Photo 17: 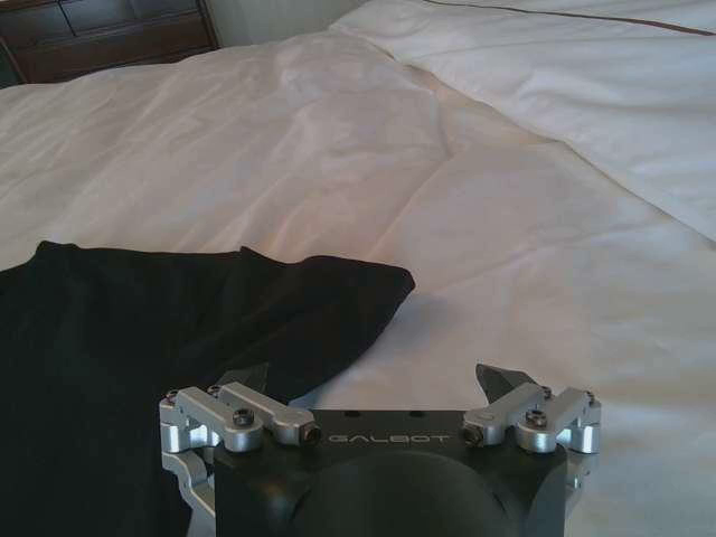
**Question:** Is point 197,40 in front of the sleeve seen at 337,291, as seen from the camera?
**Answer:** no

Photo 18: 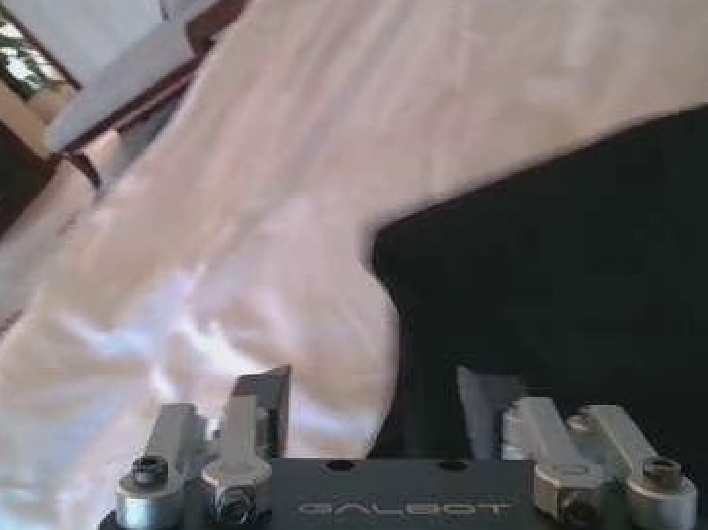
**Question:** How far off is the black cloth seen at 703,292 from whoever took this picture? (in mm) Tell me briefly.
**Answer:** 261 mm from the camera.

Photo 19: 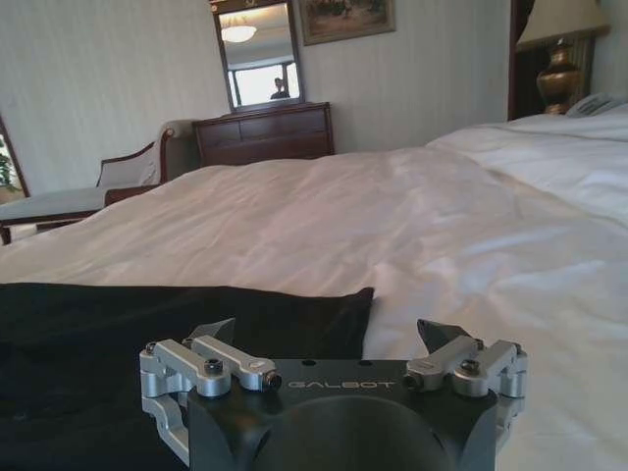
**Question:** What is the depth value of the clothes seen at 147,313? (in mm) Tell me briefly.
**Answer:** Depth: 428 mm.

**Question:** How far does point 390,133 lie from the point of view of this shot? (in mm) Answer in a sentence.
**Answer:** It's roughly 3556 mm from the lens.

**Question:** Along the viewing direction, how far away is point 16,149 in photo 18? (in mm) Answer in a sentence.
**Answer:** I'd say 4796 mm.

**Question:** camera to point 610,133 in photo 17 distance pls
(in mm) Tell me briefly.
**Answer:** Roughly 366 mm.

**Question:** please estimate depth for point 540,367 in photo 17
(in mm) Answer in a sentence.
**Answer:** I'd estimate 238 mm.

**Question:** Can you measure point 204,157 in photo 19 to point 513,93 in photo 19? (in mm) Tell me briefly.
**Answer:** Looks like 2689 mm.

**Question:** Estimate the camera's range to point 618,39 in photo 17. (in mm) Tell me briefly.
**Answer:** 428 mm or so.

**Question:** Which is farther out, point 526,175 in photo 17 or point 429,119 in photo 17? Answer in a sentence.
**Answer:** Point 429,119 in photo 17 is farther.

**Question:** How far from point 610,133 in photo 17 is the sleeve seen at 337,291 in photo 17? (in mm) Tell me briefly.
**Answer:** Just about 269 mm.

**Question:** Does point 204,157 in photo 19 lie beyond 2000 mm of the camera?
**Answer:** yes

